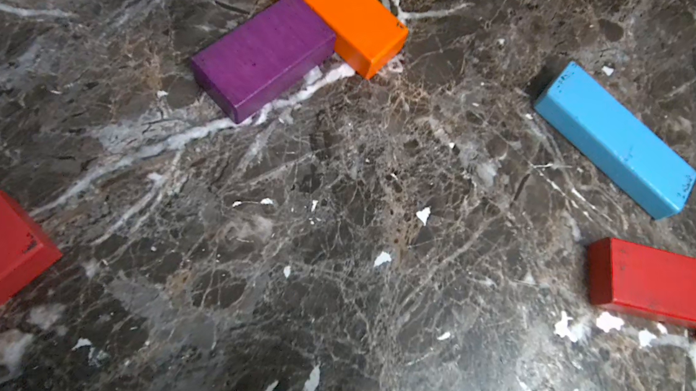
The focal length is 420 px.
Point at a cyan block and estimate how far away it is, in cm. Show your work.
Location: (618, 140)
Edges: (551, 83), (685, 204)
Span in pixels = sqrt((685 - 551)**2 + (204 - 83)**2) = 181 px
Physical span ~ 8.7 cm
Distance = focal length * physical span / span in pixels = 420 * 8.7 / 181 = 20.2 cm
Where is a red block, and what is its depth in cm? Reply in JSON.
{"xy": [655, 282], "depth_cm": 19.1}
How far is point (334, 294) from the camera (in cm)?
17.2
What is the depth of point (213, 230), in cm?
16.9
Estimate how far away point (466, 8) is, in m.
0.235
